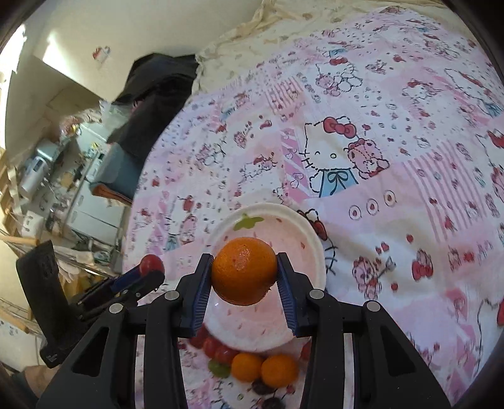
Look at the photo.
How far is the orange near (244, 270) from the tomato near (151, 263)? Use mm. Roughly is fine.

about 139 mm

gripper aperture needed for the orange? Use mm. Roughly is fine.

about 36 mm

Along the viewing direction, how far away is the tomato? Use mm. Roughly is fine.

about 190 mm

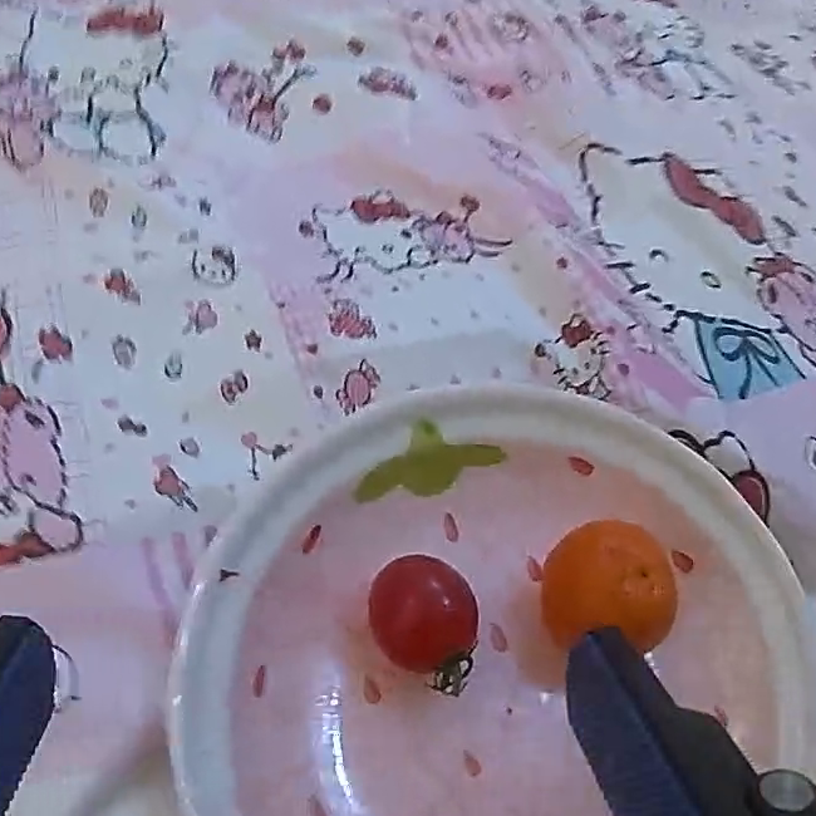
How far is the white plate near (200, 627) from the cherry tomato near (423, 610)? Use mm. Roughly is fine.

about 60 mm

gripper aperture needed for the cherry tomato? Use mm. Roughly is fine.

about 30 mm

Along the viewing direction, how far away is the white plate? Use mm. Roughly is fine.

about 195 mm

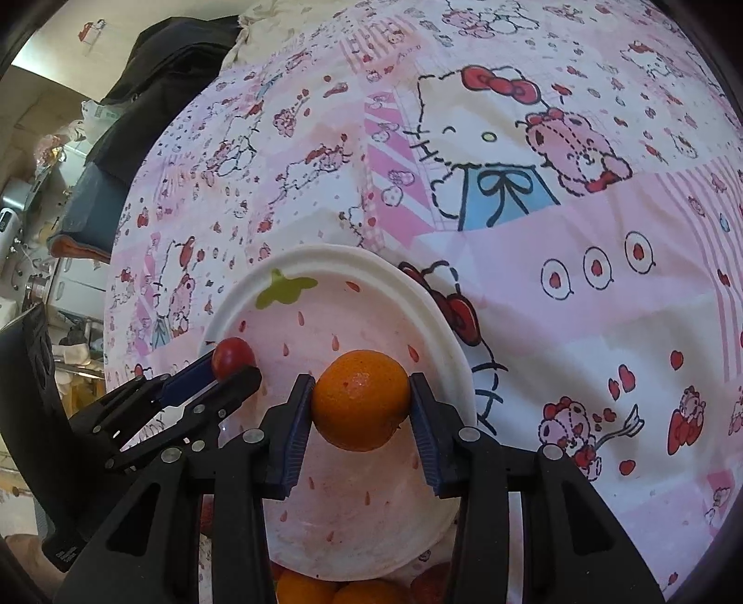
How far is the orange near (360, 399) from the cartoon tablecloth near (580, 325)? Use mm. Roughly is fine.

about 90 mm

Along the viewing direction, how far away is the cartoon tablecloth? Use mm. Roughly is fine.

about 88 mm

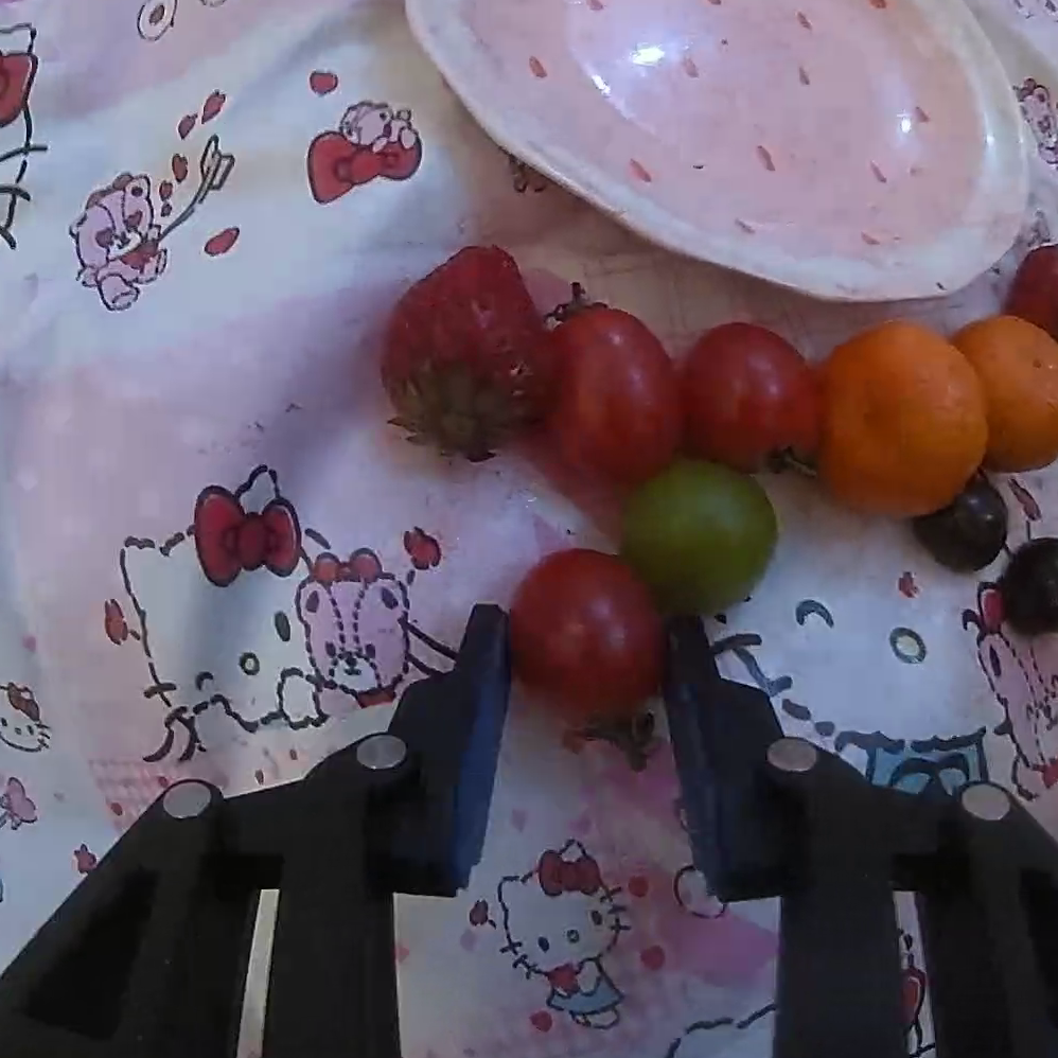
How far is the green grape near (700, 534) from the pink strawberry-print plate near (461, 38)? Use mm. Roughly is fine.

about 124 mm

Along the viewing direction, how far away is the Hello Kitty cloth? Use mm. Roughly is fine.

about 99 mm

